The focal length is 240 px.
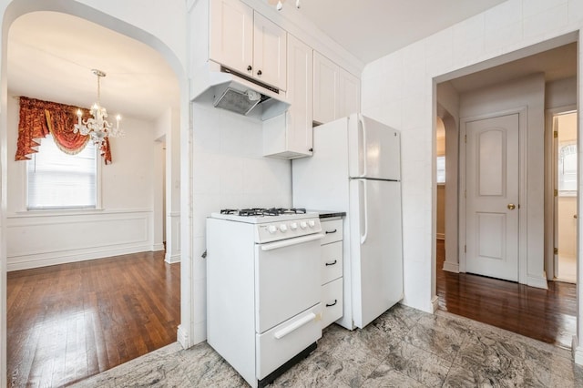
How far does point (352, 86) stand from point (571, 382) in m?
2.86

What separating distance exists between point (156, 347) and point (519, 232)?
13.9ft

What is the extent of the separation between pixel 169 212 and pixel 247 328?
3482mm

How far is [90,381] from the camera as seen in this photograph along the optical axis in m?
1.48

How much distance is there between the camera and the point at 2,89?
120cm

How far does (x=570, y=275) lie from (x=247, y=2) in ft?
16.3

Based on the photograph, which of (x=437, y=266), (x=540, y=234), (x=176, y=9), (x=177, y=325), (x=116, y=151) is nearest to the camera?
(x=176, y=9)

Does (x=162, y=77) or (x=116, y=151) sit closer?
(x=162, y=77)

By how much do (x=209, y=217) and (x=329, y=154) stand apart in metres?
1.13

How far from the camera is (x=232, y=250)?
5.04 feet

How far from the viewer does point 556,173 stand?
10.4ft

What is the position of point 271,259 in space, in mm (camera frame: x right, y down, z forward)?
(-118, 376, 1408)

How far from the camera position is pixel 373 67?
2820 mm

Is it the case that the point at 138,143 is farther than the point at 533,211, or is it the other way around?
the point at 138,143

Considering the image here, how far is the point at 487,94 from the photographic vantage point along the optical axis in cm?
342

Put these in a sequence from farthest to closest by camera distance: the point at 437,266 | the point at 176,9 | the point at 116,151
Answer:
the point at 116,151 → the point at 437,266 → the point at 176,9

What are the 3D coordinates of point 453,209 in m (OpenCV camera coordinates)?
(2.41, 0.22, 3.64)

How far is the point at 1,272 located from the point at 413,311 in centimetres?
293

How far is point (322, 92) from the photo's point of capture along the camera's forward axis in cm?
243

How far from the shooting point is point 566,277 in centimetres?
320

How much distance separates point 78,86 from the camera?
11.2 ft

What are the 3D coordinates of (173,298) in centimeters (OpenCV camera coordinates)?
(-131, 116, 271)

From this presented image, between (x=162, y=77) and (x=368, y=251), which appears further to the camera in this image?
(x=162, y=77)
